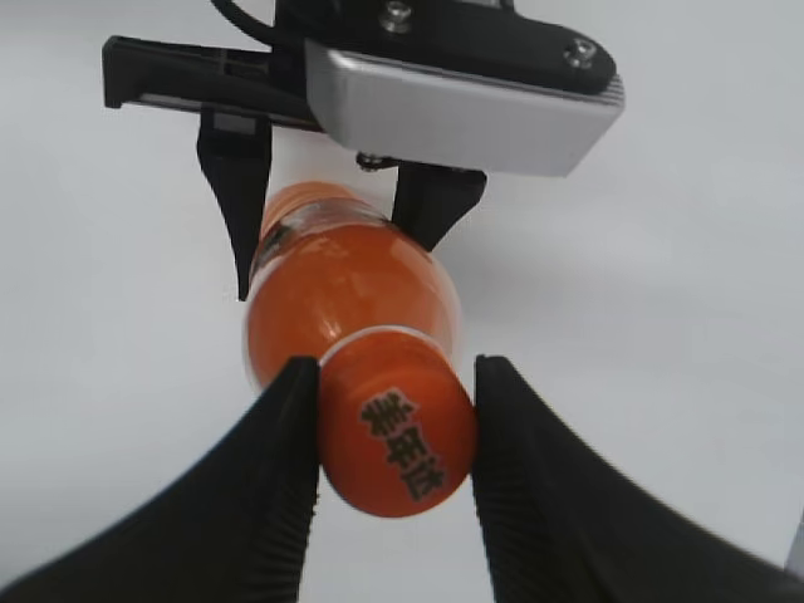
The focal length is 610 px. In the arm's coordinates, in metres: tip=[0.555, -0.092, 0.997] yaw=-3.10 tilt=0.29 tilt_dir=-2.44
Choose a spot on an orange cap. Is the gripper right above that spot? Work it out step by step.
Orange cap: at (396, 440)
Where the gripper would land: (398, 407)
Error right in the image ≈ -0.003 m
Error up in the image ≈ 0.000 m
Image right, in the arm's axes = (cos(yaw), sin(yaw)) = (cos(-3.10), sin(-3.10)) = (-0.999, -0.042)
Image up, in the arm's axes = (-sin(yaw), cos(yaw)) = (0.042, -0.999)
Move = error right · image right + error up · image up = -0.003 · (-0.999, -0.042) + 0.000 · (0.042, -0.999) = (0.003, 0.000) m
Goal = tip + move = (0.555, -0.092) + (0.003, 0.000) = (0.558, -0.092) m
Distance to move = √(0.003² + 0.000²) = 0.003 m
Lined up (within 0.02 m)? 0.003 < 0.02, so yes
